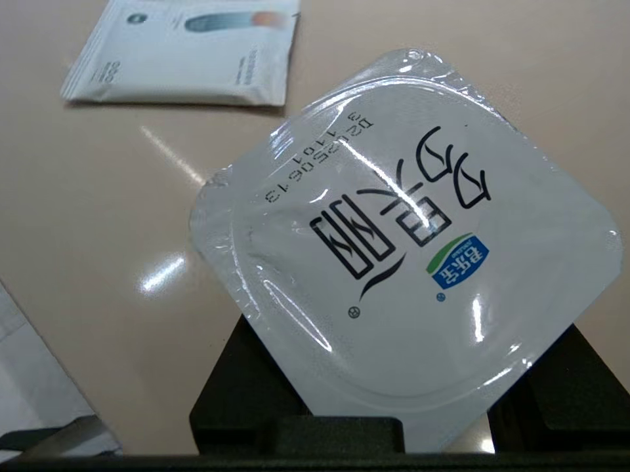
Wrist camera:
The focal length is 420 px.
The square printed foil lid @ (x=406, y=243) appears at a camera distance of 0.081 meters.
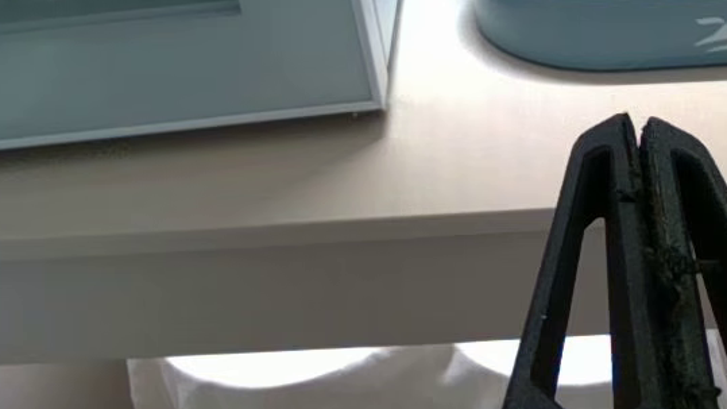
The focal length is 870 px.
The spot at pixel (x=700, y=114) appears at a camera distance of 0.462 meters.
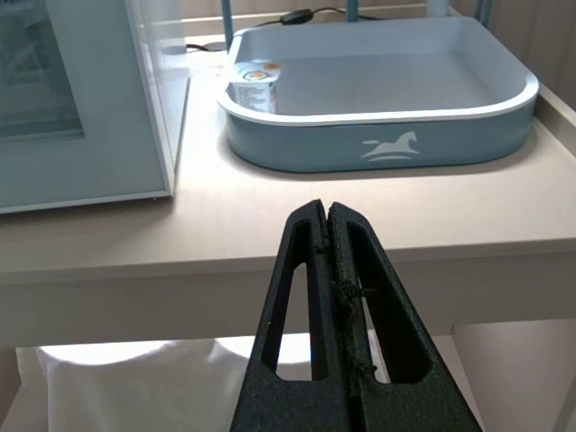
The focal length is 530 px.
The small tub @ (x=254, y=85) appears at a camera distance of 0.581 meters.
